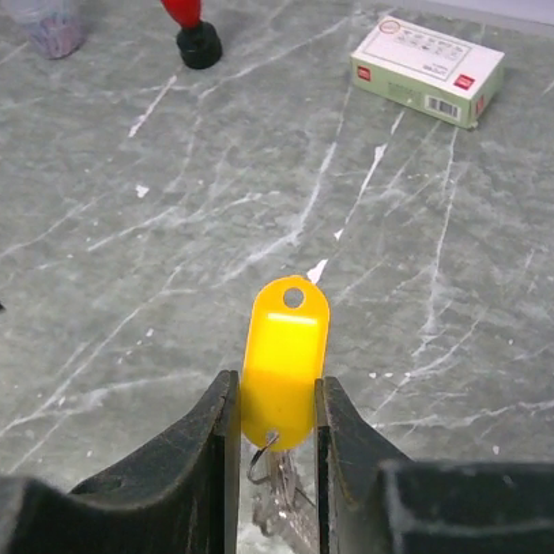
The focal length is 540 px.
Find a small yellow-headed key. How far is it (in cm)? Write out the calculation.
Location: (285, 354)
Edges: (245, 357), (321, 368)
Span in pixels = √((321 - 245)² + (368 - 357)²) = 77 px
Real span ≈ 2.1 cm
Distance = focal length × real span / span in pixels = 540 × 2.1 / 77 = 14.7 cm
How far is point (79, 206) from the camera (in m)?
0.469
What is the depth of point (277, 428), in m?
0.148
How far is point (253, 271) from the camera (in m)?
0.418
